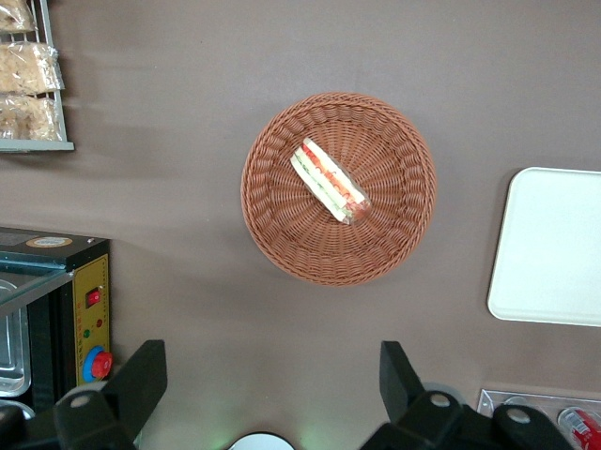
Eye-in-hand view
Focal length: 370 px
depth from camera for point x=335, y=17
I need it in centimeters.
Around 54.9 centimeters.

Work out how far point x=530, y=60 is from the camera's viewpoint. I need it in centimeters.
Around 55.4 centimeters.

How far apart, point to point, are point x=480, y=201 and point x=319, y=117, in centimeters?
Around 29.9 centimeters.

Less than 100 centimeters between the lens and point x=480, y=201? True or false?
True.

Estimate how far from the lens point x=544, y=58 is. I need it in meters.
Around 0.553 meters.

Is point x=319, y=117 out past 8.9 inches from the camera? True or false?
True.

